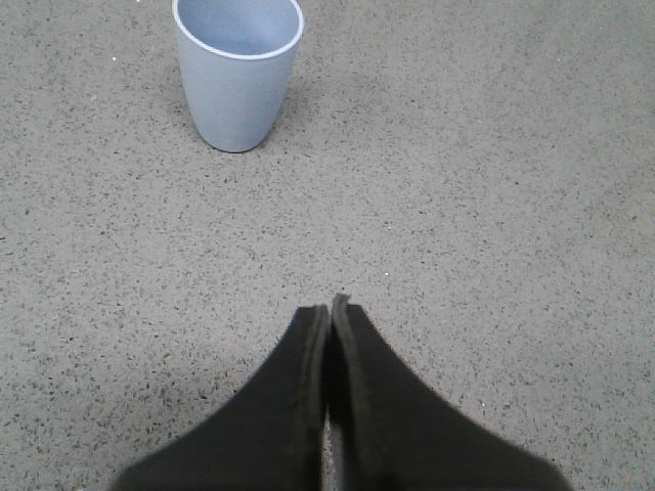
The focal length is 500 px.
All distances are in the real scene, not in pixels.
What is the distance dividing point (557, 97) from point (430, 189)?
0.194 m

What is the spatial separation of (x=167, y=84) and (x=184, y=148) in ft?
0.215

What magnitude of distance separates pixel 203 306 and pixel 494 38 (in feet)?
1.330

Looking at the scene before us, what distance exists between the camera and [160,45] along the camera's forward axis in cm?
42.1

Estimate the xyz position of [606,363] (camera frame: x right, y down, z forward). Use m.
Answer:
(0.195, 0.099, 0.355)

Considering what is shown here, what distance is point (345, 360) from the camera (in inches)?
3.72

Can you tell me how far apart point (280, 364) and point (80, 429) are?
0.233 meters

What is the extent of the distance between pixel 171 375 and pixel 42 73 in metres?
0.253

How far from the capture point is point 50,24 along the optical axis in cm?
40.8

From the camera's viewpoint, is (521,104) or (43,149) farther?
(521,104)

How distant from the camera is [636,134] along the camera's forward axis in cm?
49.0

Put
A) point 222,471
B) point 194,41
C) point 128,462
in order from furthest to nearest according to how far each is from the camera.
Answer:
point 194,41 → point 128,462 → point 222,471

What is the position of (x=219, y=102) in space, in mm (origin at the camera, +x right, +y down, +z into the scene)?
(-70, -77, 322)

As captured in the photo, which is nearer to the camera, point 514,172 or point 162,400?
point 162,400

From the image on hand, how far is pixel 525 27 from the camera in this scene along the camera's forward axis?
0.544 m

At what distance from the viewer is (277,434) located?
0.067 meters

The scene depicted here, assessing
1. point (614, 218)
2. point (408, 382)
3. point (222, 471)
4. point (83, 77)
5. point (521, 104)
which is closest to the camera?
point (222, 471)

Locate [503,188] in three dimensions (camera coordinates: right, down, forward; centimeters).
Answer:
(14.5, -2.8, 41.9)

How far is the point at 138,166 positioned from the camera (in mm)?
358

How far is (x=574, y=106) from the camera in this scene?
0.493 meters

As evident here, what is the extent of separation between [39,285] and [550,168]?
40.2 centimetres

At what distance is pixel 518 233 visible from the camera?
0.398 meters

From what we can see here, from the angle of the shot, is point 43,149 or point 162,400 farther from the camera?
point 43,149
